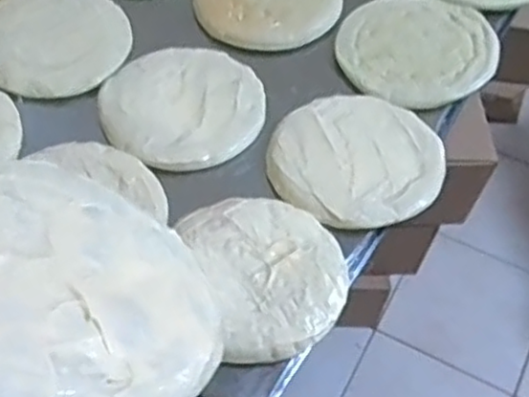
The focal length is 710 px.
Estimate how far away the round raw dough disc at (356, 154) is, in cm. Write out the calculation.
Endpoints: (265, 163), (446, 163)
True size ≈ 21.1 cm
Apparent size = 446 - 265 = 181 px
Distance from the camera = focal length · true size / apparent size = 710 · 21.1 / 181 = 82.8 cm
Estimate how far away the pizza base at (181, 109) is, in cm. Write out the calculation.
Endpoints: (98, 109), (266, 109)
True size ≈ 21.0 cm
Apparent size = 266 - 98 = 168 px
Distance from the camera = focal length · true size / apparent size = 710 · 21.0 / 168 = 88.8 cm
